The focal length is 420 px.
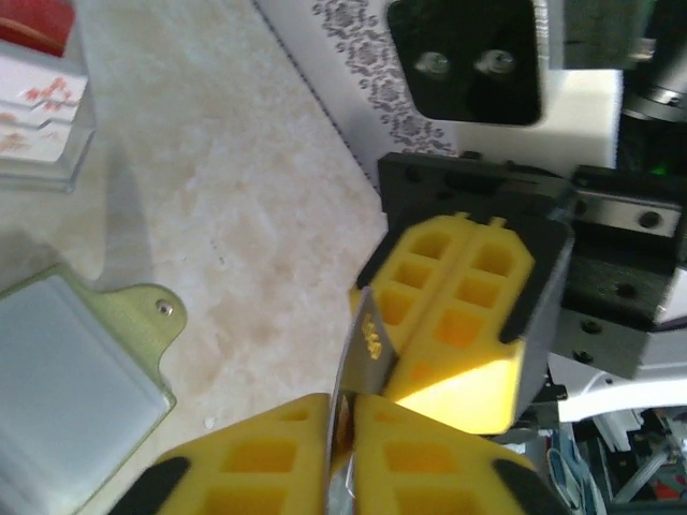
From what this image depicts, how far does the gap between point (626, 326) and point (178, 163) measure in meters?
0.31

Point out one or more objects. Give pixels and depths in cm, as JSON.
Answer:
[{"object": "red card", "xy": [37, 21], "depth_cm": 21.4}]

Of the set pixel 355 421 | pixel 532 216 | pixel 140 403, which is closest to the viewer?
pixel 355 421

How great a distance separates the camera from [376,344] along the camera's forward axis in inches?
3.85

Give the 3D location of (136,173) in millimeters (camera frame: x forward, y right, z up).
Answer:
(298, -142, 62)

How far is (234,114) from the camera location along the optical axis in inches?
16.40

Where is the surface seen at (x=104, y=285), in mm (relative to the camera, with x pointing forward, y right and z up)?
(249, -138, -15)

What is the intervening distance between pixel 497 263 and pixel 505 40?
57mm

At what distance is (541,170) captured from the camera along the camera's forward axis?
14.4 centimetres

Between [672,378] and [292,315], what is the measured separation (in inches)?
19.26

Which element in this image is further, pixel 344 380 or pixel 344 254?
pixel 344 254

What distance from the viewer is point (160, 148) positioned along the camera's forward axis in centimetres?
32.5

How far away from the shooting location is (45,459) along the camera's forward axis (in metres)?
0.19

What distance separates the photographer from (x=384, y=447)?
0.07 meters

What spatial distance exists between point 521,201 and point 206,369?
230 millimetres

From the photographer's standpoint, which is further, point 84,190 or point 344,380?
point 84,190

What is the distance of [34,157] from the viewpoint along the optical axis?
0.23 meters

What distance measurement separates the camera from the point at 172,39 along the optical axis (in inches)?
15.21
